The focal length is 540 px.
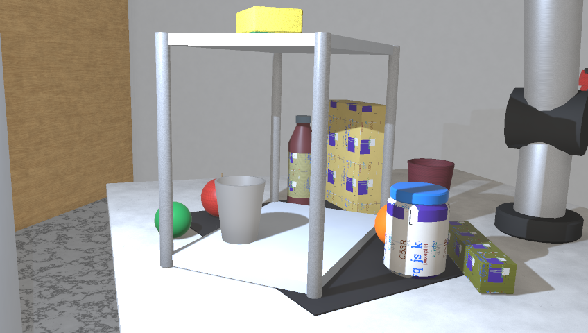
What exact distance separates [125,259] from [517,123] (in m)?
0.638

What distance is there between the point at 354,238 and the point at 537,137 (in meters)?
0.341

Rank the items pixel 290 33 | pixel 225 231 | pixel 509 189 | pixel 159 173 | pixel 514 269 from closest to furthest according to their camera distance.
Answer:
pixel 290 33, pixel 514 269, pixel 159 173, pixel 225 231, pixel 509 189

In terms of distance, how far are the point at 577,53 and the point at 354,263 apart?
0.464 meters

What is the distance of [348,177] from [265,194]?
0.212 m

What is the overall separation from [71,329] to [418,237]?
1.922 meters

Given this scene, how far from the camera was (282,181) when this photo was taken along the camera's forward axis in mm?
1259

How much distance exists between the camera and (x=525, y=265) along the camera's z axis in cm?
75.6

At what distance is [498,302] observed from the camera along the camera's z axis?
63.2cm

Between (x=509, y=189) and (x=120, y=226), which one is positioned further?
(x=509, y=189)

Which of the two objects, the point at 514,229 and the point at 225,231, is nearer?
the point at 225,231

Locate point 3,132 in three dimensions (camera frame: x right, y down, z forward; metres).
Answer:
(-0.580, -0.067, 1.070)

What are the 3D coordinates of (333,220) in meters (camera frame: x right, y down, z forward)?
(0.067, 0.090, 0.893)

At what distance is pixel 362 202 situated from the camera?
3.193 feet

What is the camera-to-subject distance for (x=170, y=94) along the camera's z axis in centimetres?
67.3

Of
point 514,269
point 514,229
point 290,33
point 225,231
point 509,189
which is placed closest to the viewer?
point 290,33

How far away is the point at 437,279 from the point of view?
690mm

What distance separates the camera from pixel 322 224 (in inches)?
24.08

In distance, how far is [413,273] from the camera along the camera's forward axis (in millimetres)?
685

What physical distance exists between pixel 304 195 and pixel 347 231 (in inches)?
8.39

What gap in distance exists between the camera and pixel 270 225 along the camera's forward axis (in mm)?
857

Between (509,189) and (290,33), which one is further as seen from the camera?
(509,189)

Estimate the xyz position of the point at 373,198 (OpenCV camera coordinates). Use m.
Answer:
(0.146, 0.058, 0.981)
